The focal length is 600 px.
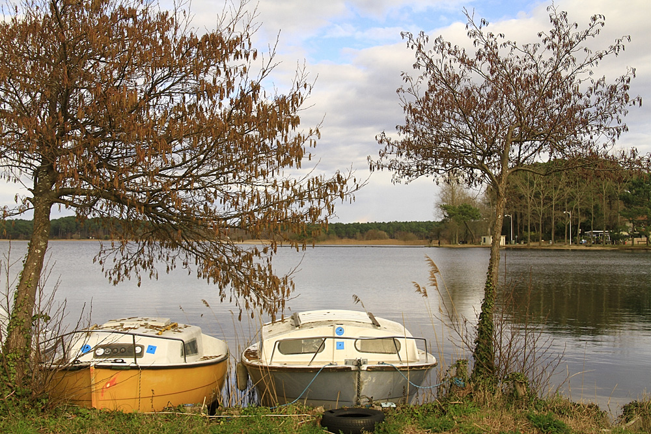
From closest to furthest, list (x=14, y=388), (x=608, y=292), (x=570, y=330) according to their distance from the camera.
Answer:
(x=14, y=388) → (x=570, y=330) → (x=608, y=292)

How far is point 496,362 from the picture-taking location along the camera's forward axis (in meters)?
10.3

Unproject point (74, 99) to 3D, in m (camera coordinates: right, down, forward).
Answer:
(-3.85, -1.80, 9.15)

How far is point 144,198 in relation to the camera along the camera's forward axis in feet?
30.9

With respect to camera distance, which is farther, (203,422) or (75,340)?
(75,340)

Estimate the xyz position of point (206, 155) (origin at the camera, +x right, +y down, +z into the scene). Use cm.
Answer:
(-187, -97, 934)

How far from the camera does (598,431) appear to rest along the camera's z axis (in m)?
8.09

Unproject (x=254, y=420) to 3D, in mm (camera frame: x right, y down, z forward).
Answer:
(-973, 2807, 8219)

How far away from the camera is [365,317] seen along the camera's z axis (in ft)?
42.7

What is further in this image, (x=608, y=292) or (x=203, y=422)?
(x=608, y=292)

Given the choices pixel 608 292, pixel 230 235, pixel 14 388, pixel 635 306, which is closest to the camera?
pixel 14 388

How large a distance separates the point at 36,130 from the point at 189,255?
10.8 feet

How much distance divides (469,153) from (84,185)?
22.8 ft

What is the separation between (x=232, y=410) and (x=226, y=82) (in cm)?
504

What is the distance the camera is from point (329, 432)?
305 inches

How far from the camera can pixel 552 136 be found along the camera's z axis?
10883 millimetres

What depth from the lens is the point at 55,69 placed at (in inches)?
336

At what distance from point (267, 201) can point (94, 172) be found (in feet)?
8.57

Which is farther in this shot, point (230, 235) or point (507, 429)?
point (230, 235)

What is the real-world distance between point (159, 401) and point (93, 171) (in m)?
4.15

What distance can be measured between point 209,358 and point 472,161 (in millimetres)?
6413

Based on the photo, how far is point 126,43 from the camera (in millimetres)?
9188

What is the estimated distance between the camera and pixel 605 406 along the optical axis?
12.5 meters
